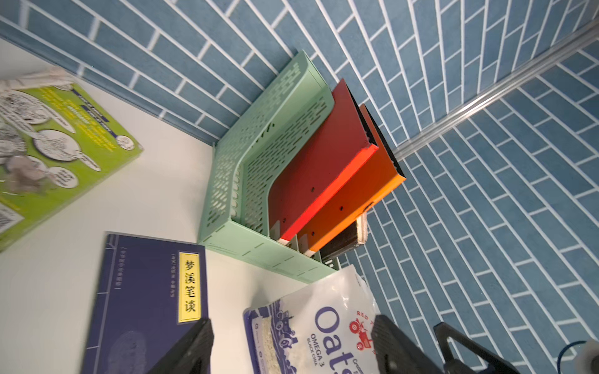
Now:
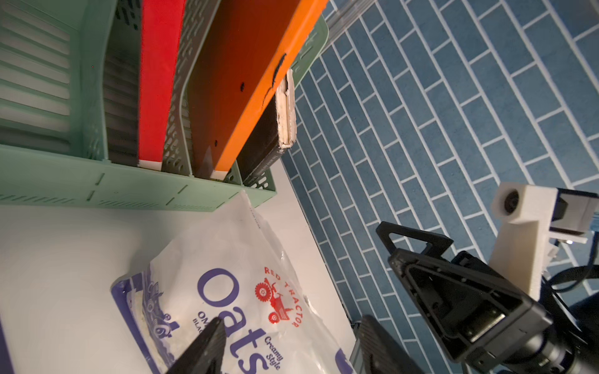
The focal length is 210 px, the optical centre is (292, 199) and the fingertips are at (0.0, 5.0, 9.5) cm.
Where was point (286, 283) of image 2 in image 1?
[371, 322]
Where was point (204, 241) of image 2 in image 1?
[325, 288]
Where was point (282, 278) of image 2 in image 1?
[369, 318]
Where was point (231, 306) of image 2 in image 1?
[332, 334]
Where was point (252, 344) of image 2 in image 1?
[344, 362]
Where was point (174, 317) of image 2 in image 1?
[296, 334]
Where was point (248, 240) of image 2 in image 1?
[350, 293]
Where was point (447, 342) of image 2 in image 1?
out of view
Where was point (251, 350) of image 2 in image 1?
[343, 366]
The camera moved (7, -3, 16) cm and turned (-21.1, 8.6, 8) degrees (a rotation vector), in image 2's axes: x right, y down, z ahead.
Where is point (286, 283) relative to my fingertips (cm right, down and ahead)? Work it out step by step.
In image 1: (371, 322)
Lens distortion: small, but non-square pixels can throw off triangulation
Depth: about 14.5 cm
Right of the camera: about -0.4 cm
Down from the camera: about 5.4 cm
From the fingertips = (right, down, depth) - fingertips = (-0.4, 5.4, 14.5) - (0.0, 5.0, 9.5) = (-0.4, 0.4, 5.0) cm
Is that point where the fingertips would close? no
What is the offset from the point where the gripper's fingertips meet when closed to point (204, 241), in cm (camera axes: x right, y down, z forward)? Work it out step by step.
In image 1: (325, 288)
Lens distortion: small
Without the rotation = (325, 288) rotated by (21.1, -8.6, -8) degrees = (298, 203)
Shift in x = 298 - 204 = 94 px
Pixels from centre = 298 - 292 = 6 px
Depth = (focal length * move right - pixels from centre * move ahead) / shift = (210 * 7 - 6 * 16) / 94 = (1470 - 96) / 94 = 1374 / 94 = 14.6 cm
Right of the camera: about -6.1 cm
Down from the camera: about 2.7 cm
From the fingertips = (right, down, depth) - fingertips = (-6.1, 2.7, 14.6) - (0.0, 5.0, 9.5) = (-6.1, -2.3, 5.1) cm
Is that point where the fingertips would close? no
